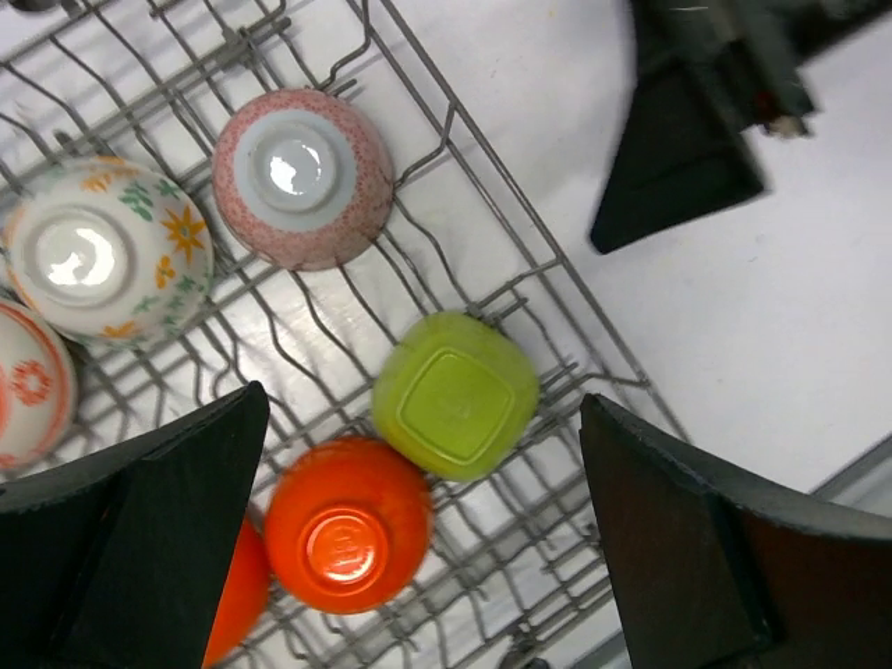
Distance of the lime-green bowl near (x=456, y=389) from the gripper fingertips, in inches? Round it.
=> The gap is 7in.
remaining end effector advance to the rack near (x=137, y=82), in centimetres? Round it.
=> Roughly 28cm ahead of the tips.
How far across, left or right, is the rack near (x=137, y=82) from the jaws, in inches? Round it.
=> It's 8in to the left.
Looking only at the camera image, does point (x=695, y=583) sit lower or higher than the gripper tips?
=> In the camera image, point (x=695, y=583) appears lower than the gripper tips.
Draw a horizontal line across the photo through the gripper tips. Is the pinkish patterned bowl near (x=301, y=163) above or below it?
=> In the photo, the pinkish patterned bowl near (x=301, y=163) is above the gripper tips.
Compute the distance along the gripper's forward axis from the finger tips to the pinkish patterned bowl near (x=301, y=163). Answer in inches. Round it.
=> Estimated 7in.
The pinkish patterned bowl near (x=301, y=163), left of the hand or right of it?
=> Left, judging by the image.
